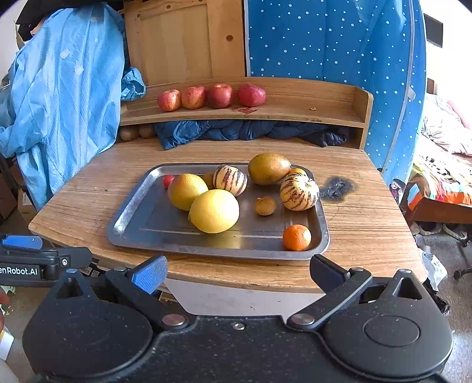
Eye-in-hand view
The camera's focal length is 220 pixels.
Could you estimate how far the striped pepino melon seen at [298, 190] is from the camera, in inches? 11.0 in or so.
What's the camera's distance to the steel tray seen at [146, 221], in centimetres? It's 31.4 cm away.
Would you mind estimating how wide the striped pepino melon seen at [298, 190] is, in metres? I'd put it at 0.055 m.
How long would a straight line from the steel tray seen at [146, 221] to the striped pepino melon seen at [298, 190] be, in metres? Approximately 0.225 m.
